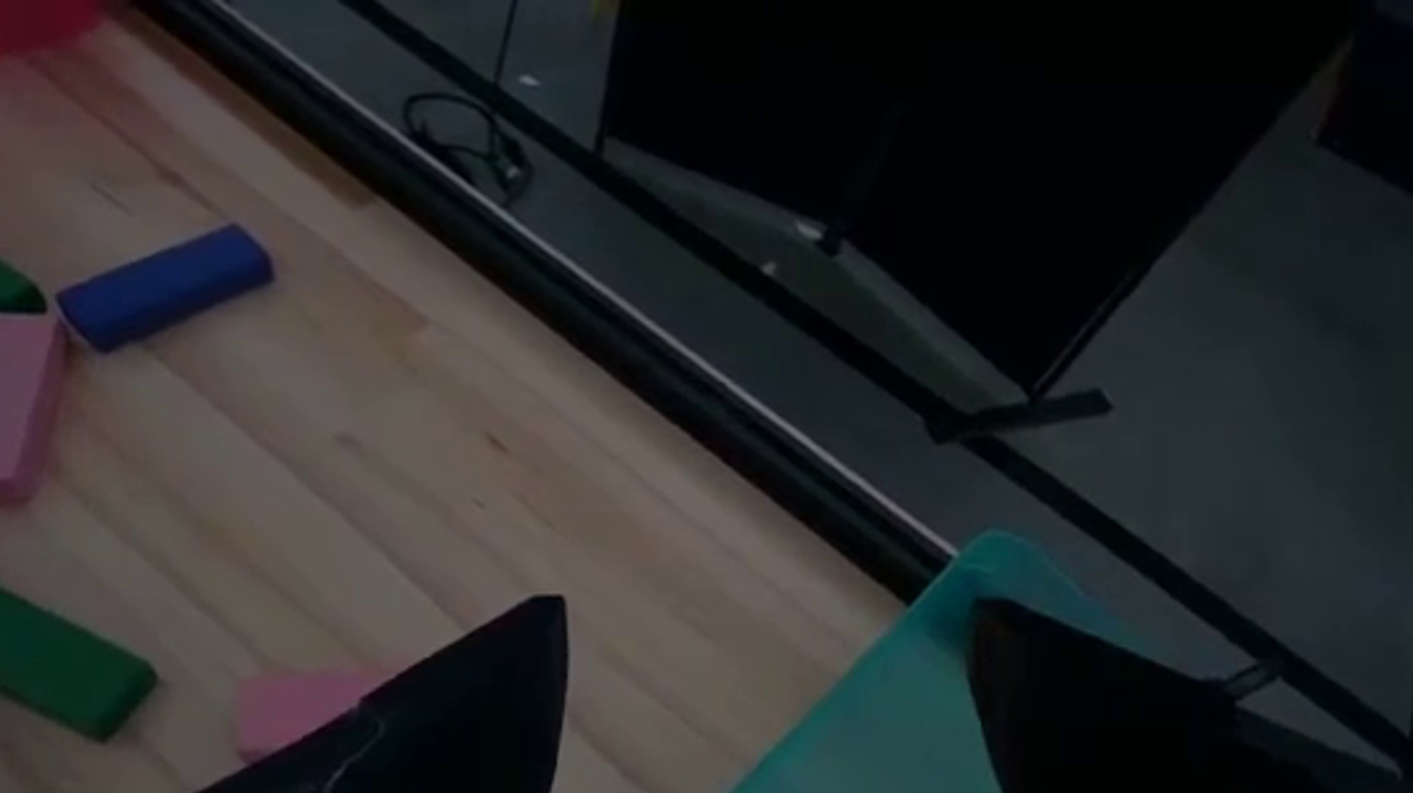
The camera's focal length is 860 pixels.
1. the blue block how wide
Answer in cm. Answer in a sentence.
The estimated width of the blue block is 2.8 cm.
